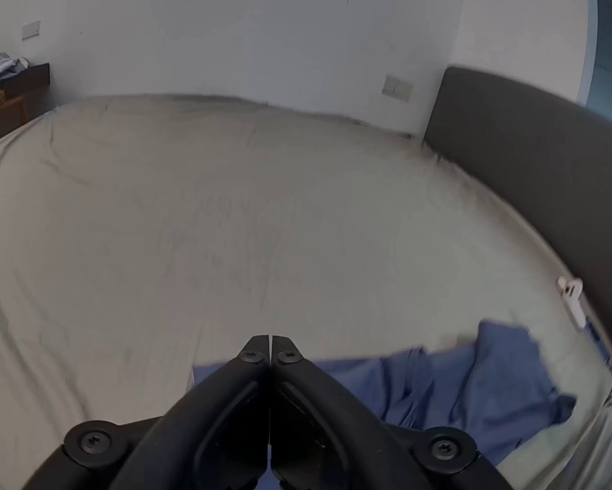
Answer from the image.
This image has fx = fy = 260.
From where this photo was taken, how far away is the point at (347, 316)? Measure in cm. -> approx. 29.0 cm
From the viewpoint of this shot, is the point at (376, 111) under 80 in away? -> yes
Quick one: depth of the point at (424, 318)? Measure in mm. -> approx. 312 mm
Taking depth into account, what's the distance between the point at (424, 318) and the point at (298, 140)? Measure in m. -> approx. 0.634 m
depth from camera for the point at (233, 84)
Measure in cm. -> approx. 103.9 cm
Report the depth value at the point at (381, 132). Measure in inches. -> approx. 47.3 in
